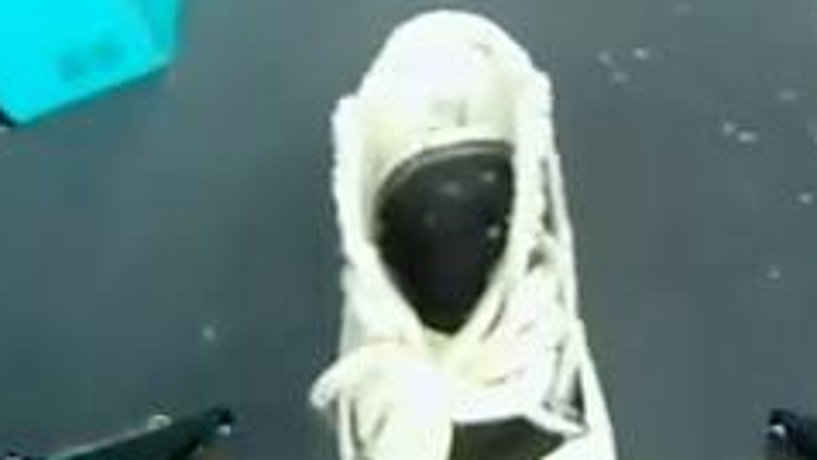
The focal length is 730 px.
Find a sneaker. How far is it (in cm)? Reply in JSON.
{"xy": [465, 410], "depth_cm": 21.5}
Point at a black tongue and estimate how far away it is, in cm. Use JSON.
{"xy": [451, 197], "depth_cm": 26.0}
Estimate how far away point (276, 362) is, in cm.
30.6
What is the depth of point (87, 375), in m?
0.308
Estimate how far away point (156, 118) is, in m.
0.401
